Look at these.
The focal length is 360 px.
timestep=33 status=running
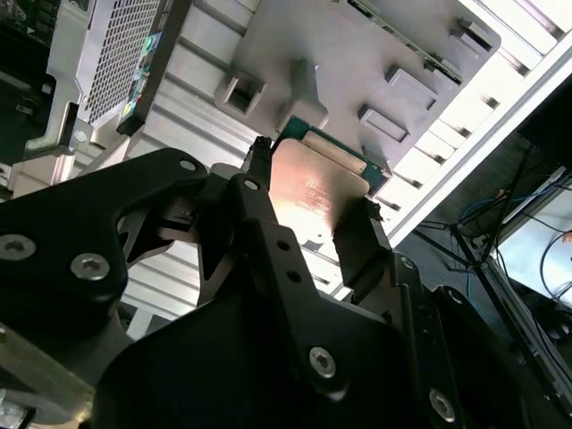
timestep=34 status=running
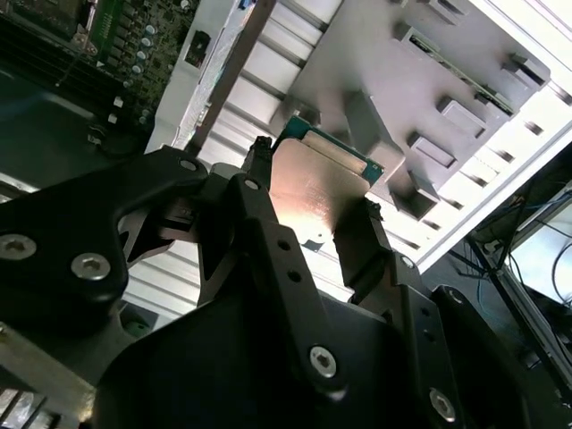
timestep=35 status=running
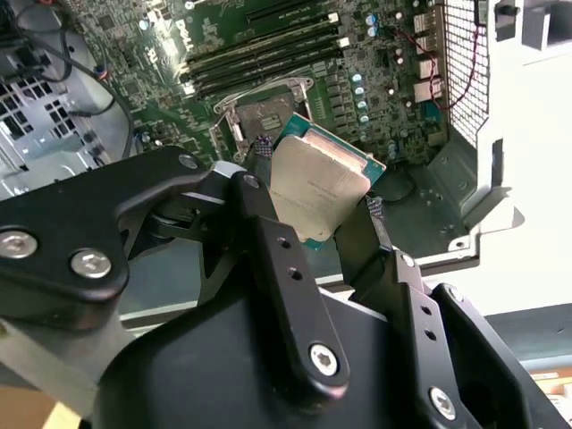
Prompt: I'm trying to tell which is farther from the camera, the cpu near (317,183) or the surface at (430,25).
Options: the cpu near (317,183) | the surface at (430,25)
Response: the surface at (430,25)

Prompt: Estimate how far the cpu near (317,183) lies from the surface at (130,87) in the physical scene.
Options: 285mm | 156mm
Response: 285mm

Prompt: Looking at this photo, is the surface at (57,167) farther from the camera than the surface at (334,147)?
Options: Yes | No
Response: Yes

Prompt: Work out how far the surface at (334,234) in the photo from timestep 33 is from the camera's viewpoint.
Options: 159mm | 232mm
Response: 159mm

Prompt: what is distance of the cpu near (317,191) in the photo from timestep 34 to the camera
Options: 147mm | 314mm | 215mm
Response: 147mm

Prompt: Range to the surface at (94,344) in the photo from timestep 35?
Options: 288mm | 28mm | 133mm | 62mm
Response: 62mm

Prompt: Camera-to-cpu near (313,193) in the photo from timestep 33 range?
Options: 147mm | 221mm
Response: 147mm

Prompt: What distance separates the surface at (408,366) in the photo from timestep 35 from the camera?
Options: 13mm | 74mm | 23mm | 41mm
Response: 74mm

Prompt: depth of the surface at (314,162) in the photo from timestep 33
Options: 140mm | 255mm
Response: 140mm

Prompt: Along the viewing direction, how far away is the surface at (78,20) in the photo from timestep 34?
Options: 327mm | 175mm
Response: 327mm

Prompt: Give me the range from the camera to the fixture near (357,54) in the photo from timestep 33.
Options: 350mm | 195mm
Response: 350mm

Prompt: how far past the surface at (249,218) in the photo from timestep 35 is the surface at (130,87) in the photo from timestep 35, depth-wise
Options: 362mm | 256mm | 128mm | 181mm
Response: 256mm

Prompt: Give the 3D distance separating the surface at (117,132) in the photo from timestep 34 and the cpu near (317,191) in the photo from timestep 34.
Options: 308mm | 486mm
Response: 308mm

